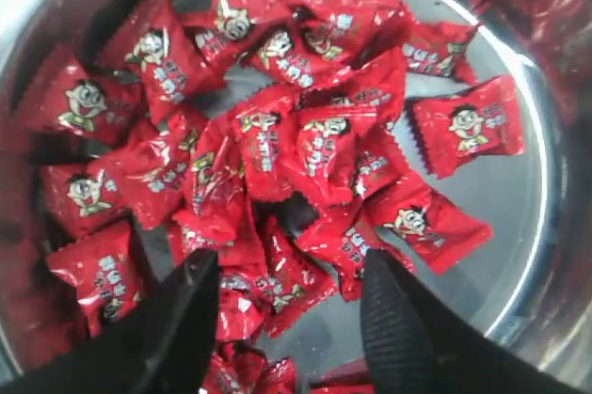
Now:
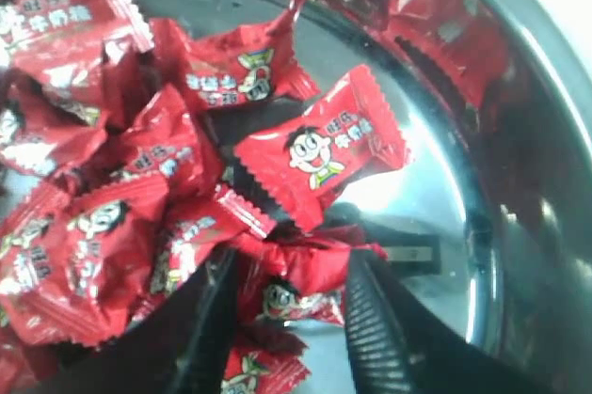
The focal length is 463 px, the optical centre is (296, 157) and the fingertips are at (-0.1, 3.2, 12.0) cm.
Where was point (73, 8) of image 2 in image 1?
out of view
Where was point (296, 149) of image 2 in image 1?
[458, 119]
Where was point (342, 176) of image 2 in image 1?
[481, 147]
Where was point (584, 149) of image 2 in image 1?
out of view
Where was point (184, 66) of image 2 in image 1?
[404, 37]
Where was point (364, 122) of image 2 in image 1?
[504, 115]
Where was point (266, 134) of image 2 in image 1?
[440, 101]
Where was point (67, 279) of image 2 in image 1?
[302, 161]
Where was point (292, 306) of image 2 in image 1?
[417, 232]
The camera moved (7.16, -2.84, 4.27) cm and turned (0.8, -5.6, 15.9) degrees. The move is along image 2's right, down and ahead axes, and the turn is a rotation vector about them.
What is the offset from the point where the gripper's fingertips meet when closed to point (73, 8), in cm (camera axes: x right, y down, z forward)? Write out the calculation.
Match in image 1: out of view, so can't triangulate
Depth by eye: about 11.9 cm
Right of the camera = (x - centre x) * depth / focal length = (73 - 296) * 11.9 / 463 = -5.7 cm
Down from the camera = (y - centre y) * depth / focal length = (8 - 157) * 11.9 / 463 = -3.8 cm
From the fingertips = (right, down, depth) - fingertips = (-5.7, -3.8, 11.9) - (-0.1, 3.2, 12.0) = (-5.6, -7.0, -0.1) cm
If I closed now, would that point be between the fingertips? no
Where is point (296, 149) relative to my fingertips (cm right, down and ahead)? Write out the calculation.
Match in image 1: (458, 119)
Lens distortion: small
With the camera's turn undone = (458, 119) rotated by (-0.8, 5.6, -15.9) degrees = (493, 73)
Disparity in x = 493 - 296 = 197 px
Pixels from centre = 493 - 296 = 197 px
Depth = (focal length * move right - pixels from centre * move ahead) / disparity = (463 * 7.16 - 197 * 4.27) / 197 = (3315.08 - 841.19) / 197 = 2473.89 / 197 = 12.6 cm
Right of the camera = (x - centre x) * depth / focal length = (296 - 296) * 12.6 / 463 = 0.0 cm
Down from the camera = (y - centre y) * depth / focal length = (149 - 157) * 12.6 / 463 = -0.2 cm
From the fingertips = (right, down, depth) - fingertips = (0.0, -0.2, 12.6) - (-0.1, 3.2, 12.0) = (0.1, -3.4, 0.6) cm
If I closed now, would that point be between the fingertips? no
